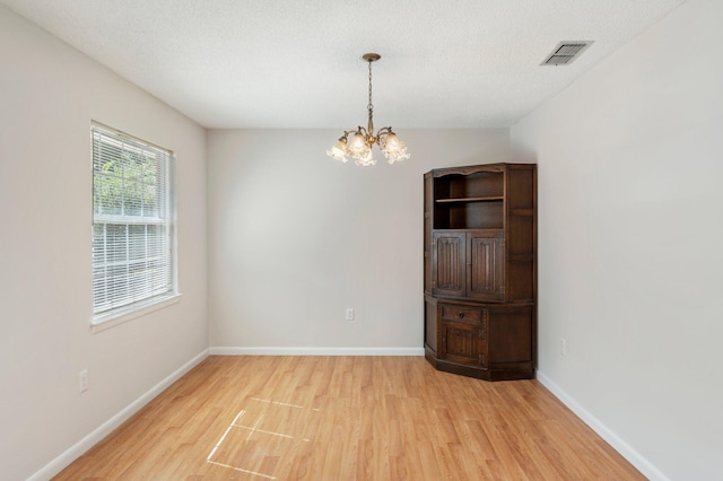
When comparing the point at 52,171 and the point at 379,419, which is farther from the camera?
the point at 379,419

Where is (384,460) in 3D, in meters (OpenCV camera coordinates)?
(0.14, 1.35, 2.50)

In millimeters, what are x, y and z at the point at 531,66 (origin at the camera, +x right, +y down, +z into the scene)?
(1204, -1236, 2871)

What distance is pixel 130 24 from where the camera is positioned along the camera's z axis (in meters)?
2.26

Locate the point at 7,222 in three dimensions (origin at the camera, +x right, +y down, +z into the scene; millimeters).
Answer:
(-1815, -90, 2078)

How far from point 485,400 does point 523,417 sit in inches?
14.4

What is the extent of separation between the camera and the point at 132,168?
3.24 metres

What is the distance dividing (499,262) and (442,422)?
1582 mm

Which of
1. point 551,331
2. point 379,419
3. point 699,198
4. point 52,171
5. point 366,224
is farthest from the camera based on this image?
point 366,224

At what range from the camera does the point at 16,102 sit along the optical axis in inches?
84.0

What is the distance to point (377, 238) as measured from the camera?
4629 mm

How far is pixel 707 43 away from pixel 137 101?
3686 millimetres

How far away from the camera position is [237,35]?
2381mm

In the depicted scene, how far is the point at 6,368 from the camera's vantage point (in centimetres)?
206

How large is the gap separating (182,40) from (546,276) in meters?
3.42

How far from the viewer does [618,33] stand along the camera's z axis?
7.82 ft

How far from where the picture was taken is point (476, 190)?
4.36m

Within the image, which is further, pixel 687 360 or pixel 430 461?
pixel 430 461

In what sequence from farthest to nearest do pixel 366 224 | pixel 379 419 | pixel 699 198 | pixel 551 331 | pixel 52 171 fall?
pixel 366 224 > pixel 551 331 > pixel 379 419 > pixel 52 171 > pixel 699 198

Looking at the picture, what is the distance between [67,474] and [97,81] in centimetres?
248

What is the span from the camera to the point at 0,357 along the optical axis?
2.03 m

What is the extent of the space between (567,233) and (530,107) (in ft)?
4.34

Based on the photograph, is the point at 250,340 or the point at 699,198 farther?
the point at 250,340
